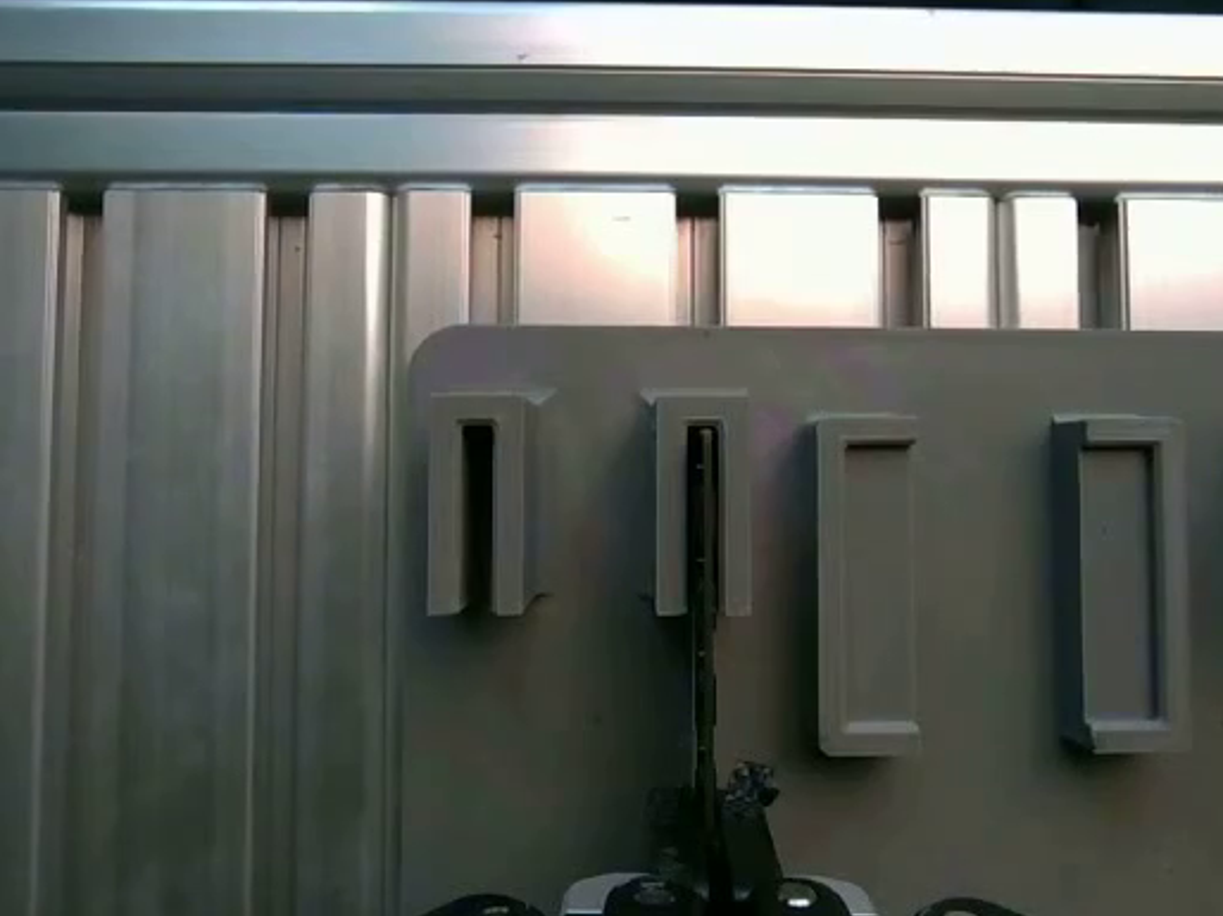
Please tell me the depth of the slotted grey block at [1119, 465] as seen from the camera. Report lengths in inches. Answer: I'd estimate 6.5 inches.
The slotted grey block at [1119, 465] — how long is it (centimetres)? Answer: It's 5.8 centimetres long.
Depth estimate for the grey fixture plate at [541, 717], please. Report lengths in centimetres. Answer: 17.1 centimetres from the camera.
